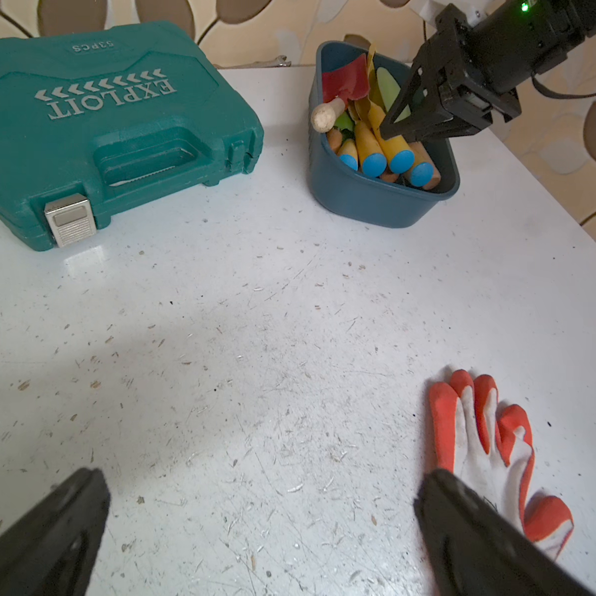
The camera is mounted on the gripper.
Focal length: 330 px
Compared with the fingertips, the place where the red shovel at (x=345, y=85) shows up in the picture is higher.
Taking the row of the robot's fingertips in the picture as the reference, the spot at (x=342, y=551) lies below it.
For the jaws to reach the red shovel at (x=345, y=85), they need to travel 101 millimeters to the right, 120 millimeters up and 406 millimeters forward.
